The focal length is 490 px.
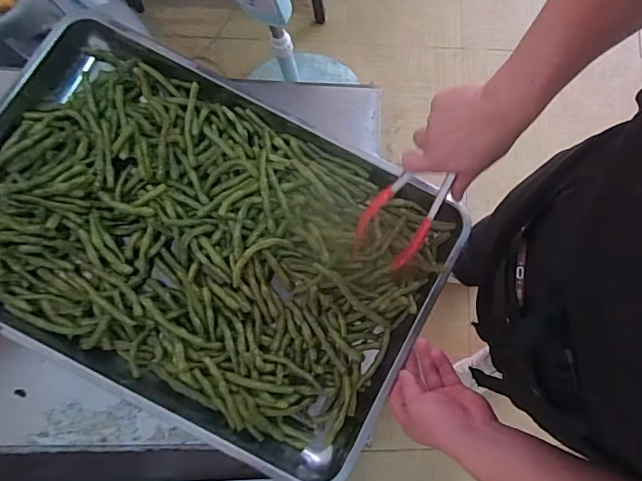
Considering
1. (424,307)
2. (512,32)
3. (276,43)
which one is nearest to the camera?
(424,307)

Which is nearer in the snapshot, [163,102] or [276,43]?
[163,102]

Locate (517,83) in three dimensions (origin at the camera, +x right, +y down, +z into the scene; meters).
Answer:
(0.177, -0.142, 0.413)

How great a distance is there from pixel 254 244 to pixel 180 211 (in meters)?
0.10

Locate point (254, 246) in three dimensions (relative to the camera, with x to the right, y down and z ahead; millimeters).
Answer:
(-73, 7, 610)

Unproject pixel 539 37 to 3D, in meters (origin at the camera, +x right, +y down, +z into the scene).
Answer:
(0.188, -0.176, 0.393)

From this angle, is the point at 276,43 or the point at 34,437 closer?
the point at 34,437

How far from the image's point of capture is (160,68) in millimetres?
669

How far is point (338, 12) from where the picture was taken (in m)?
1.42

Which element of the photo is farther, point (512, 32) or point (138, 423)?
point (512, 32)

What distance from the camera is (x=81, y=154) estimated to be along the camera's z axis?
64.3cm

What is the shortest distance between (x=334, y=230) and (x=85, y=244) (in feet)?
0.93

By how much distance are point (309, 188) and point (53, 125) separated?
31.1 centimetres

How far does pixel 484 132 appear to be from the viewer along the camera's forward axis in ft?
1.49

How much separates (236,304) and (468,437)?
0.998 feet

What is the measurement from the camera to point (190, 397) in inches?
23.44

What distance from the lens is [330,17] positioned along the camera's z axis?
1.42 m

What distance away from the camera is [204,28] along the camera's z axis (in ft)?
4.84

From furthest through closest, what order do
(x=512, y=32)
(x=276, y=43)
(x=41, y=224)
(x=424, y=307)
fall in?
(x=512, y=32), (x=276, y=43), (x=41, y=224), (x=424, y=307)

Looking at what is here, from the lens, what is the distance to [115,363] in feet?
1.97

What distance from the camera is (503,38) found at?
4.505ft

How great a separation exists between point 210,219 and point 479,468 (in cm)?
41.6

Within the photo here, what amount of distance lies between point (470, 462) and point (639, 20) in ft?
1.35
